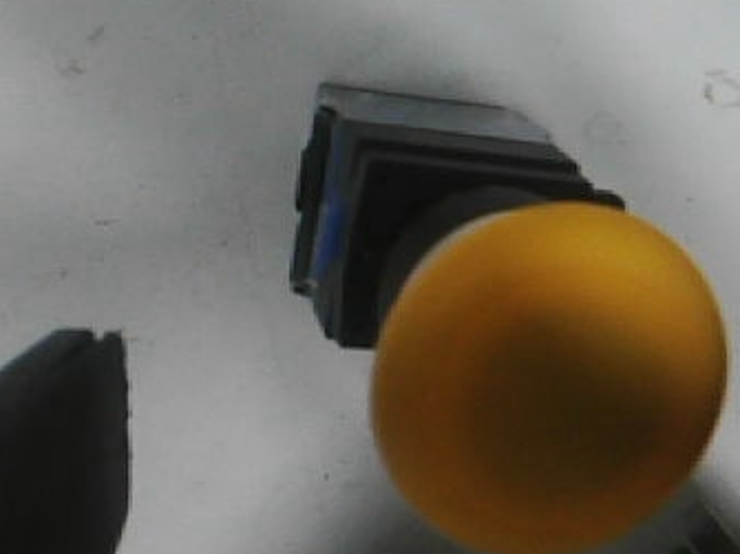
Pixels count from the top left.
- What's the grasp width for the yellow button? Measure in cm.
- 3.7cm
